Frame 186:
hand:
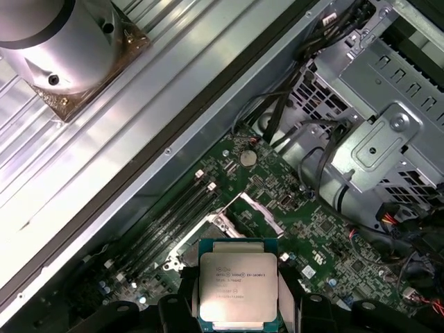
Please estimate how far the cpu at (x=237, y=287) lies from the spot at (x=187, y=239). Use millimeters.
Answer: approx. 190 millimeters
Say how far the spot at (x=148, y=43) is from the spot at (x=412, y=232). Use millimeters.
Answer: approx. 370 millimeters
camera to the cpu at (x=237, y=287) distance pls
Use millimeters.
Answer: approx. 145 millimeters
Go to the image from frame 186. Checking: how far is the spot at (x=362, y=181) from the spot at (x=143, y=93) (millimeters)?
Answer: approx. 287 millimeters
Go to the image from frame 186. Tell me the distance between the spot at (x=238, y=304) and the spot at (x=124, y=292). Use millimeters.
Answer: approx. 232 millimeters
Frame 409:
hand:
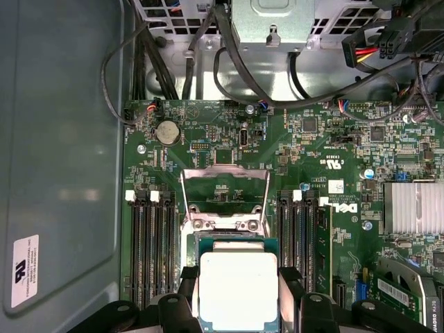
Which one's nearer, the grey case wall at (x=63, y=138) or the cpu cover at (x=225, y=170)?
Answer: the grey case wall
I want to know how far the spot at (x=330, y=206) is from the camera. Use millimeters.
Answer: approx. 203 millimeters
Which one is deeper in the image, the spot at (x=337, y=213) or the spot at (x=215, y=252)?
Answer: the spot at (x=337, y=213)
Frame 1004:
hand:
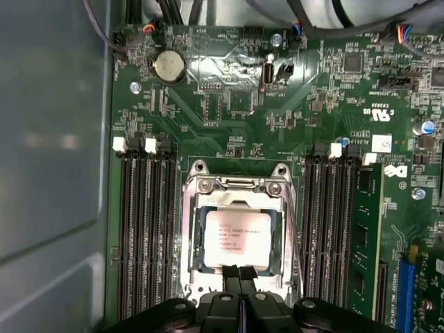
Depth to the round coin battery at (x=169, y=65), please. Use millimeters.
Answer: approx. 181 millimeters
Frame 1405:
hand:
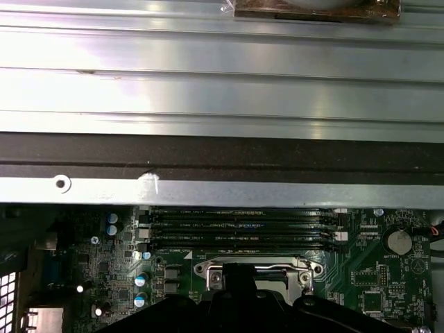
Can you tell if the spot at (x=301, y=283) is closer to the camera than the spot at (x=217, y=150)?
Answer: nope
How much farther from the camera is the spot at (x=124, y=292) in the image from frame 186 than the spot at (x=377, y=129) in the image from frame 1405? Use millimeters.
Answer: 70 millimeters
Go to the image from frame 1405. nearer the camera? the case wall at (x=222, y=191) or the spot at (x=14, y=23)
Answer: the case wall at (x=222, y=191)
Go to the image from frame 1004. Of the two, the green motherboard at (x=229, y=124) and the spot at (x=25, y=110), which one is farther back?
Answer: the green motherboard at (x=229, y=124)
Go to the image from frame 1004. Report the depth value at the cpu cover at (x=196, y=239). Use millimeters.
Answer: approx. 187 millimeters
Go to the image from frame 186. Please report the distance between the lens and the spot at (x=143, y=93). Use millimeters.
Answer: approx. 369 millimeters
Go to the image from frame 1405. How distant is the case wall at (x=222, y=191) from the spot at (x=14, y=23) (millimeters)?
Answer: approx. 297 millimeters
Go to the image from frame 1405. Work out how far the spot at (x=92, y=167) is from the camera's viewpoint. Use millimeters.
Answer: approx. 72 millimeters
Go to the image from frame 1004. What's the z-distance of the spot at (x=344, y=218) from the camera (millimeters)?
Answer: approx. 182 millimeters
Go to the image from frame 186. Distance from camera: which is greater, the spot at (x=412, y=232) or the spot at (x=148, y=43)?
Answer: the spot at (x=148, y=43)
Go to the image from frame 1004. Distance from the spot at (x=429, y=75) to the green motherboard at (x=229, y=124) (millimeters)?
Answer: approx. 138 millimeters
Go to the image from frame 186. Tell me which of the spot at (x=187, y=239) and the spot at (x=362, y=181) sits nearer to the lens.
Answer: the spot at (x=362, y=181)
